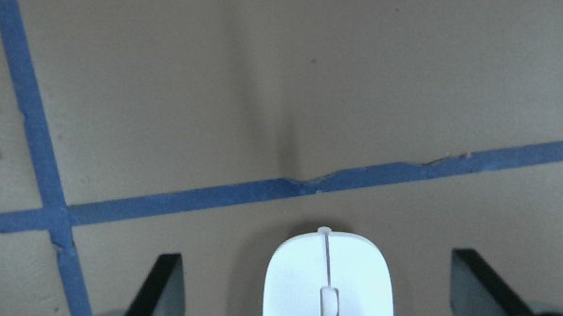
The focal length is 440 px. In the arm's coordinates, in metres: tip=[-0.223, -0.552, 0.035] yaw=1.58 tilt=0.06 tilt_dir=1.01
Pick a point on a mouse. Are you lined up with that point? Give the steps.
Mouse: pixel (327, 283)
Going straight down, the gripper lands at: (302, 214)
Gap right in the picture ≈ 0.009 m
Gap up in the picture ≈ -0.022 m
Picture right, in the arm's axes = (cos(yaw), sin(yaw)) = (cos(1.58), sin(1.58)) = (-0.009, 1.000)
Picture up, in the arm's axes = (-sin(yaw), cos(yaw)) = (-1.000, -0.009)
Move = gap right * picture right + gap up * picture up = 0.009 * (-0.009, 1.000) + (-0.022) * (-1.000, -0.009) = (0.022, 0.009) m
Goal = tip + move = (-0.223, -0.552) + (0.022, 0.009) = (-0.201, -0.543) m
Length of the move = sqrt(0.022^2 + 0.009^2) = 0.024 m
Lined up (within 0.02 m)? 0.024 >= 0.02, so no
